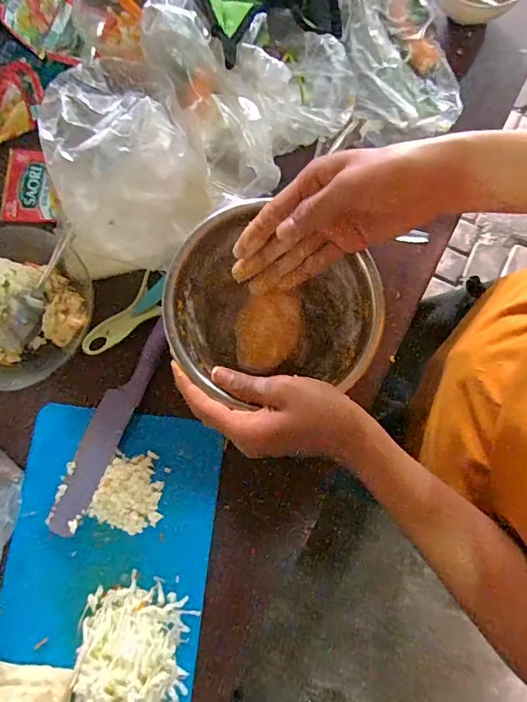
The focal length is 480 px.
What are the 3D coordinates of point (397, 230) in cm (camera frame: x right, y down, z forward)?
(10.8, -9.8, 37.9)

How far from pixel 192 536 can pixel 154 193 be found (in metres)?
0.323

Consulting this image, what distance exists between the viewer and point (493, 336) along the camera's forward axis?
43.3 cm

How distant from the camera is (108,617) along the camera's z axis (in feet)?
1.451

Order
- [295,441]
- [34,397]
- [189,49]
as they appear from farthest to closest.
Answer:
[34,397], [189,49], [295,441]

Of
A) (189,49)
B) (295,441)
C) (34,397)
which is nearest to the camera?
(295,441)

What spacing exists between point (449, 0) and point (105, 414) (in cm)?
58.0

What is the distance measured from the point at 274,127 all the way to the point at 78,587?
1.566ft

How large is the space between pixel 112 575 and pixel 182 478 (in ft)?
0.355

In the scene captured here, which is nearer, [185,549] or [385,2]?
[185,549]

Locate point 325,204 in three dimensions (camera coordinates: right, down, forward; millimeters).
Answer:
(45, -108, 343)

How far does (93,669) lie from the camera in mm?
425

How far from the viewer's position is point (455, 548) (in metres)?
0.355

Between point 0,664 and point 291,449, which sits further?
point 0,664

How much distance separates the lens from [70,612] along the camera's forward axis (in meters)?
0.457

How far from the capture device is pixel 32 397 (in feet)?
1.600

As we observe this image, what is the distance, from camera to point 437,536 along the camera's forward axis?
0.360 metres

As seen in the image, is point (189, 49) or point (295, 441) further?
point (189, 49)

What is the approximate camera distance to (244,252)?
378 mm

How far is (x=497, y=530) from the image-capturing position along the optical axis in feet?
1.185

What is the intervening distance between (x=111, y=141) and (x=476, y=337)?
37.3 cm

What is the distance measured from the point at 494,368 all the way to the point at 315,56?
0.349m

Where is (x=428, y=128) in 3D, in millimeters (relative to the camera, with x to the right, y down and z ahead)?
(179, -244, 508)
